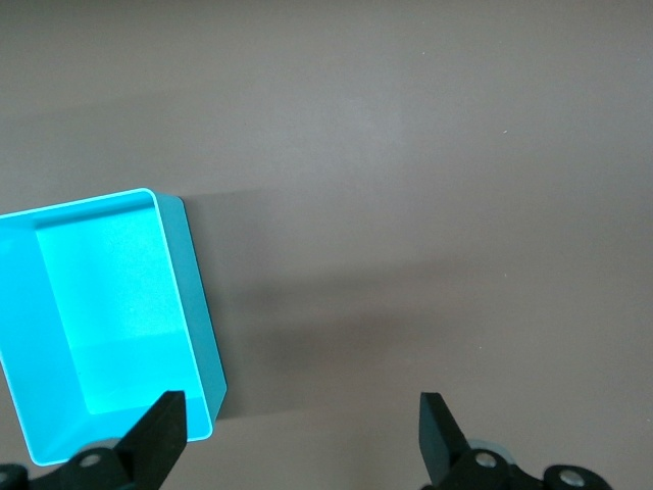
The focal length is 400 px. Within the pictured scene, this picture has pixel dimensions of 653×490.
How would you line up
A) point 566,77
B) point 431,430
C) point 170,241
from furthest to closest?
point 566,77, point 170,241, point 431,430

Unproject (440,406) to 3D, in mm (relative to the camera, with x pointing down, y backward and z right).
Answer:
(54, -135, 38)

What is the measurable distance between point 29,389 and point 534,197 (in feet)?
2.383

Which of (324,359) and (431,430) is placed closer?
(431,430)

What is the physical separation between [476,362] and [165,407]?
1.763 feet

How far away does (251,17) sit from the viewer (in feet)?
1.721

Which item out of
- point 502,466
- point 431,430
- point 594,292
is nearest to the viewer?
point 502,466

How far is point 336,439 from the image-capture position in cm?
60.3

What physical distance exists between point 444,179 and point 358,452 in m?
0.430

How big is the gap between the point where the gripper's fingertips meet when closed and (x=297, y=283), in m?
0.409

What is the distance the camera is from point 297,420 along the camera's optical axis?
1.971ft

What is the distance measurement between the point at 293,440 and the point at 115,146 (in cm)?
50.5

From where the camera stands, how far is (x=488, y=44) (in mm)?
522

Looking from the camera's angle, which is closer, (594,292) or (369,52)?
(369,52)

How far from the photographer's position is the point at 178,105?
0.542 m

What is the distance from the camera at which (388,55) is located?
0.527 m

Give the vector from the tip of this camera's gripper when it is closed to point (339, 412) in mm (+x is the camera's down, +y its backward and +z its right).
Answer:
(185, -433, 25)

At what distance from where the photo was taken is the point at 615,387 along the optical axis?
582 mm

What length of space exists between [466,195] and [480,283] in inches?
5.00

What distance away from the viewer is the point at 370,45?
0.526 metres

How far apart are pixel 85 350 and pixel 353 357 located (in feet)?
1.326

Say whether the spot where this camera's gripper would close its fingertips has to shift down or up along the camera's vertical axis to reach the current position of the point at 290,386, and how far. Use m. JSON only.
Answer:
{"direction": "down", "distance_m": 0.143}

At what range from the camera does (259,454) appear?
610mm

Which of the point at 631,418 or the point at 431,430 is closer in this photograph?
the point at 431,430

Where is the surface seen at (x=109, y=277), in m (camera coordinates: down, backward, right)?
(0.041, -0.575, -0.322)

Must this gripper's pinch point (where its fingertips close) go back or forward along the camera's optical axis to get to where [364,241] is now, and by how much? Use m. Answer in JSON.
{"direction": "forward", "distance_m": 0.397}

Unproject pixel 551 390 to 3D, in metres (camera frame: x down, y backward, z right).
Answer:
(0.210, -0.585, 0.331)
